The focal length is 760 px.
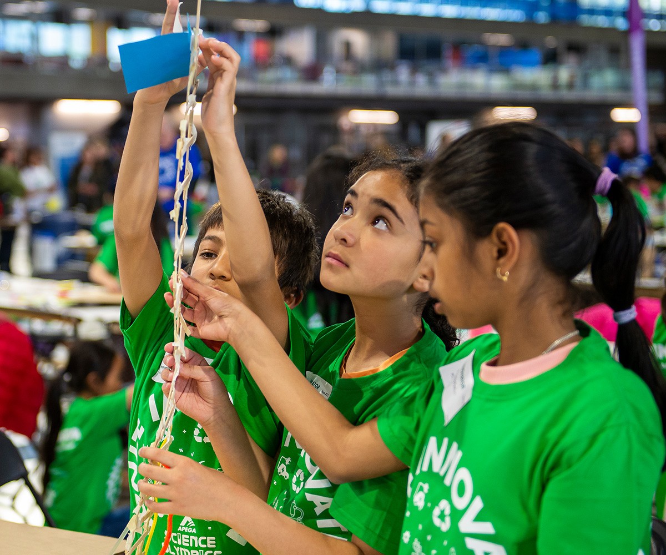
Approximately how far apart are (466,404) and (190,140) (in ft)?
1.60

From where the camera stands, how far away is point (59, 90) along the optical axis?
17.2m

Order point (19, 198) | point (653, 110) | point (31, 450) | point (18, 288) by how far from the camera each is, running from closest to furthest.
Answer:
point (31, 450) → point (18, 288) → point (19, 198) → point (653, 110)

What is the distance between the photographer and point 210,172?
32.3ft

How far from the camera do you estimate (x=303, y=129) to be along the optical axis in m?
21.0

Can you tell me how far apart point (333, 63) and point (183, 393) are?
22.1 metres

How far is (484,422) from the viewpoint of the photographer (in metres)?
0.92

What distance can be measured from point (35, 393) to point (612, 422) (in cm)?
260

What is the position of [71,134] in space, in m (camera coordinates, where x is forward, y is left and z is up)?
(18.55, 6.35, 3.47)

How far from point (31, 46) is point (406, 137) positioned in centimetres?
1000

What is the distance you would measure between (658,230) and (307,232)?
5380mm

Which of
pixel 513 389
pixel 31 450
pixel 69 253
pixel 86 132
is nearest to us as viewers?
pixel 513 389

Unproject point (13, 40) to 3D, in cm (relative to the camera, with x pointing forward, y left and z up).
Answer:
(1738, 727, 540)

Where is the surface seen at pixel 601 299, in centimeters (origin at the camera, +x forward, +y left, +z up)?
(104, -36, -3)

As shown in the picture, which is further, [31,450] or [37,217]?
[37,217]

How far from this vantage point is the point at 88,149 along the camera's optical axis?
35.1 ft

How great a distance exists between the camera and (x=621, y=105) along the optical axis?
2298 centimetres

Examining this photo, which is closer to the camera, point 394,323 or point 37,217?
point 394,323

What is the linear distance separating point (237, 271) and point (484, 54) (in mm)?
24624

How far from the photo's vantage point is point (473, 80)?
21.7m

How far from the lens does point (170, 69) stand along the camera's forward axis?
3.40ft

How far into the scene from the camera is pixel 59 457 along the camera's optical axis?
2.64m
